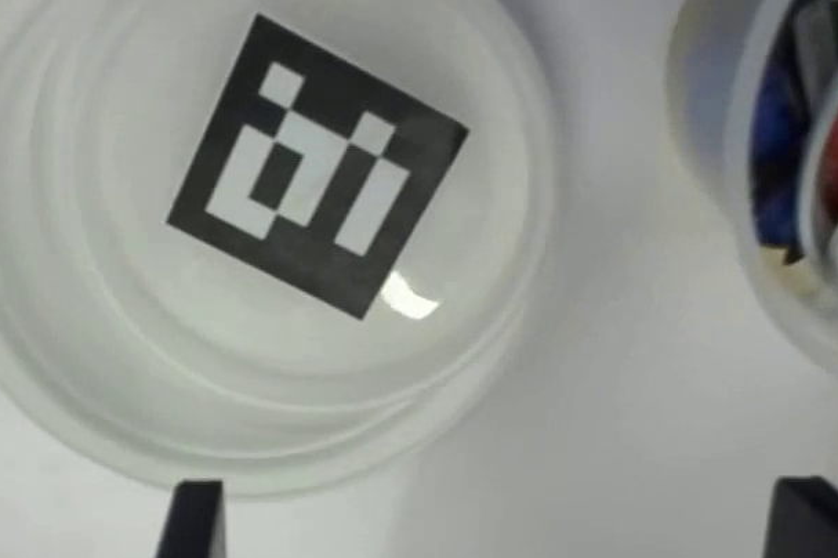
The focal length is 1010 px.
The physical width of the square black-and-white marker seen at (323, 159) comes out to 2.2 inches.
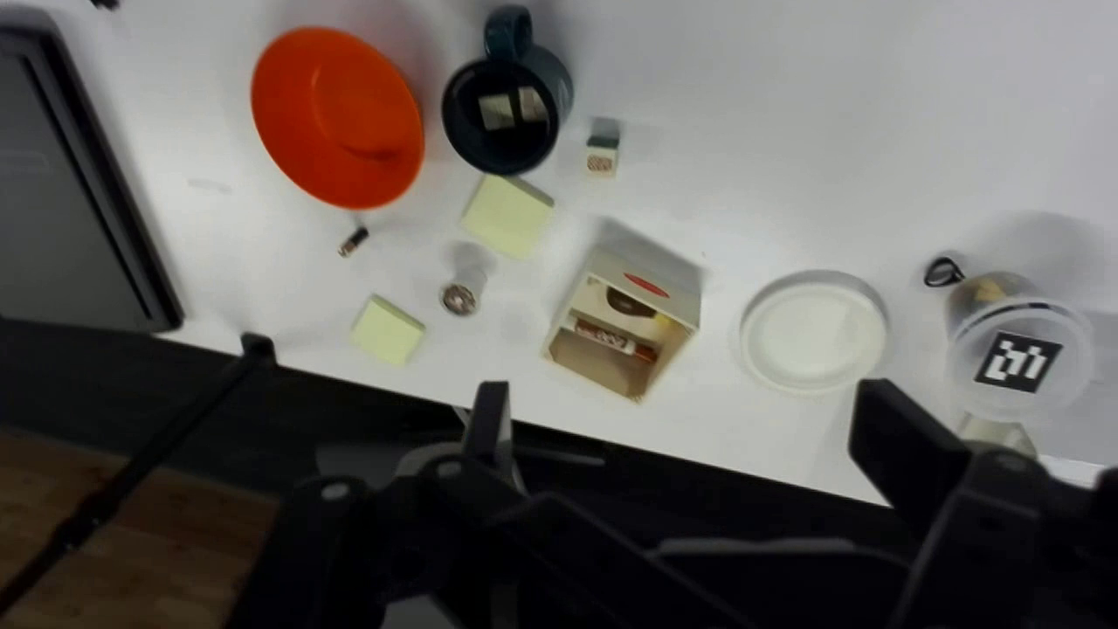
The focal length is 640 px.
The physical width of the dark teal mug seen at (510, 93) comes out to 3.5 inches.
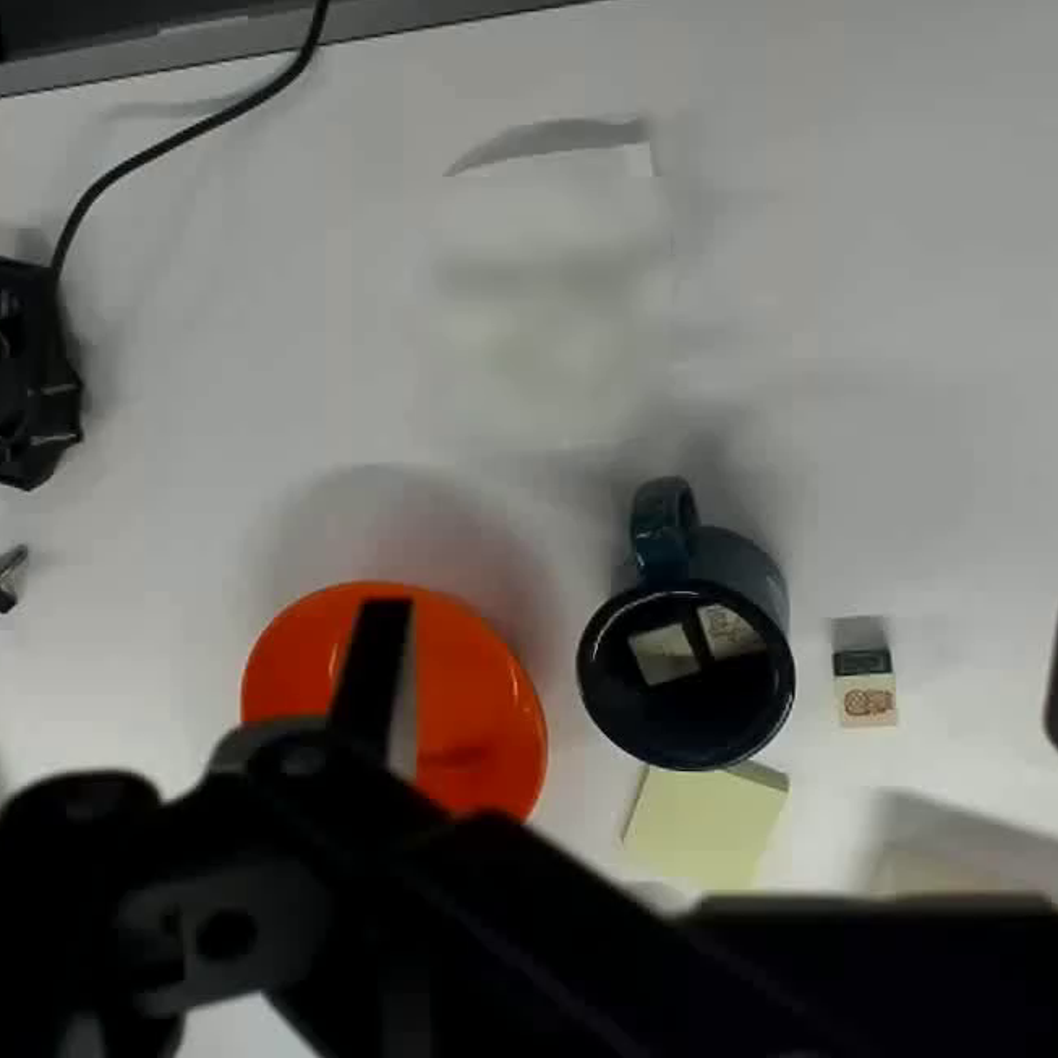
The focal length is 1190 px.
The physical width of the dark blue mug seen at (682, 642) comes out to 3.5 inches.
